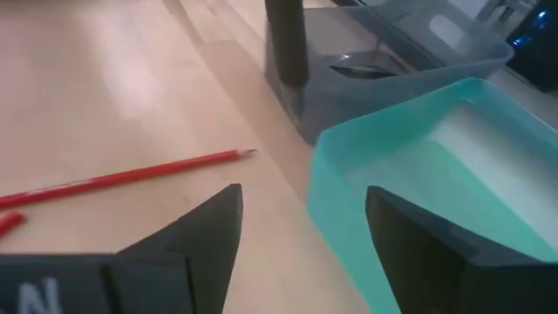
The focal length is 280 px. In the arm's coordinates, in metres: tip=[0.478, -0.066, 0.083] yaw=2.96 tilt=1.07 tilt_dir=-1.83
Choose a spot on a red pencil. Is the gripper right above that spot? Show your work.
Red pencil: at (36, 195)
Going straight down, the gripper lands at: (273, 278)
Error right in the image ≈ -0.157 m
Error up in the image ≈ 0.039 m
Image right, in the arm's axes = (cos(yaw), sin(yaw)) = (cos(2.96), sin(2.96)) = (-0.984, 0.181)
Image up, in the arm's axes = (-sin(yaw), cos(yaw)) = (-0.181, -0.984)
Move = error right · image right + error up · image up = -0.157 · (-0.984, 0.181) + 0.039 · (-0.181, -0.984) = (0.147, -0.067) m
New position = tip + move = (0.478, -0.066) + (0.147, -0.067) = (0.625, -0.133) m
Distance to move = √(0.147² + (-0.067)²) = 0.162 m
Lined up (within 0.02 m)? 0.162 ≥ 0.02, so no
